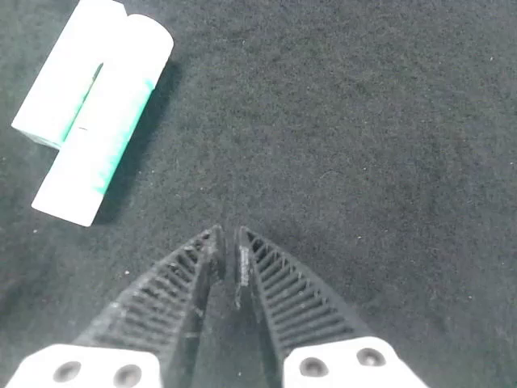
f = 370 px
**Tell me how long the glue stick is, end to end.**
0.082 metres

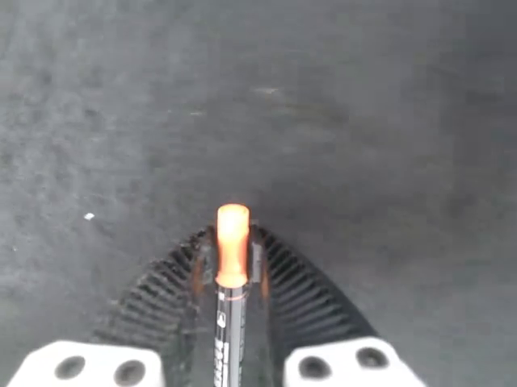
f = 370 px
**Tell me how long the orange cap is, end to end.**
0.030 metres

